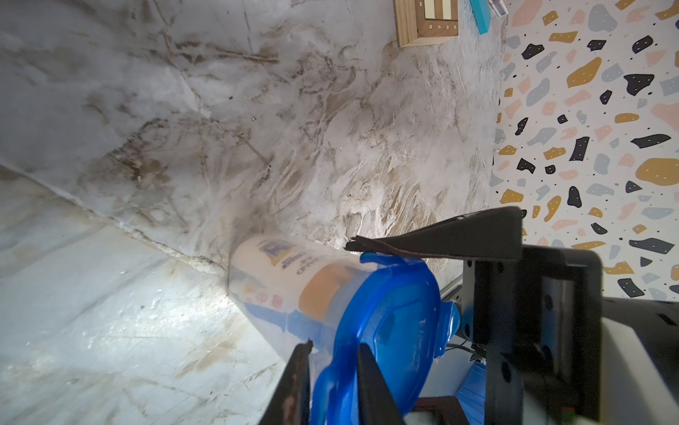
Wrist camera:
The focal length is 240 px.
the blue lid at (x=397, y=316) separation from fingertips (inches) ... 1.4
